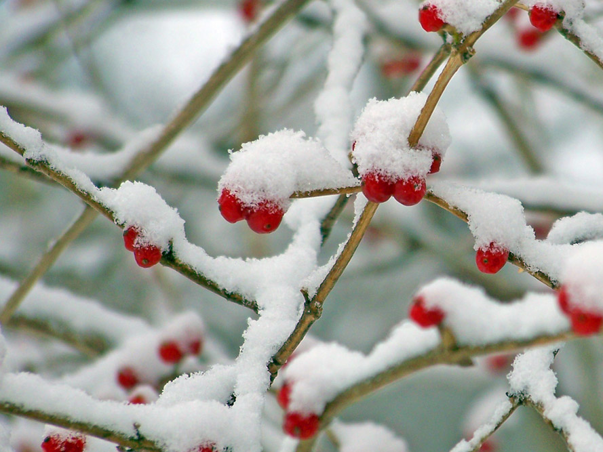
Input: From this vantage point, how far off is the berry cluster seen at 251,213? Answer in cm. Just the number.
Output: 21.6
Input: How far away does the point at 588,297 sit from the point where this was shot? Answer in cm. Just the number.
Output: 16.7
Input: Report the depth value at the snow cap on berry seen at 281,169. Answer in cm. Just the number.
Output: 21.4
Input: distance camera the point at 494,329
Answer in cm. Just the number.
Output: 18.2
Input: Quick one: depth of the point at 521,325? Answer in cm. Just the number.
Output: 17.8
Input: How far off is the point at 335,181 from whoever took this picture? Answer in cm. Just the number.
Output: 21.8
